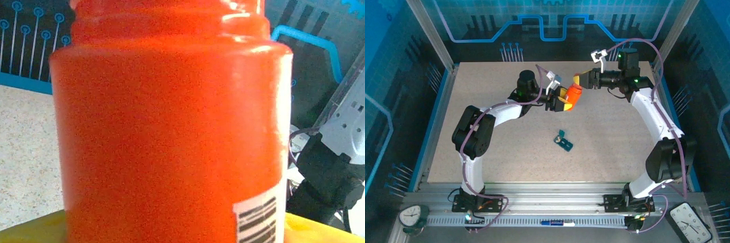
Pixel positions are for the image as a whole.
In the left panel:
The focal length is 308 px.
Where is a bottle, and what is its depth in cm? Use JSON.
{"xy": [168, 130], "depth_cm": 4.9}
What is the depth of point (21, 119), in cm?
48.4
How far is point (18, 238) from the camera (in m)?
0.07
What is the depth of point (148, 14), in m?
0.05
